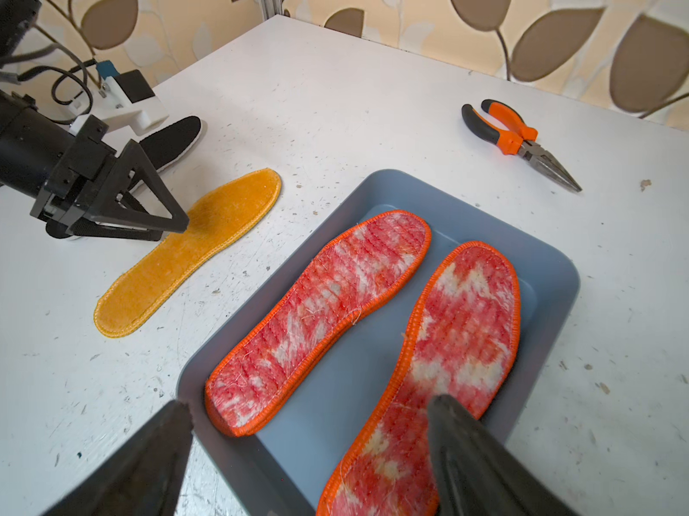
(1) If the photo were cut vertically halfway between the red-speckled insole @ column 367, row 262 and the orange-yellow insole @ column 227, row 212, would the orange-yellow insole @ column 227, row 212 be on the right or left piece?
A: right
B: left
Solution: B
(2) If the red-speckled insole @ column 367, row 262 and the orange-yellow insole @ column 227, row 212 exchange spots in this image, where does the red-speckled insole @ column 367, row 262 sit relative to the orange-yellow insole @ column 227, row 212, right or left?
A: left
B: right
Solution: A
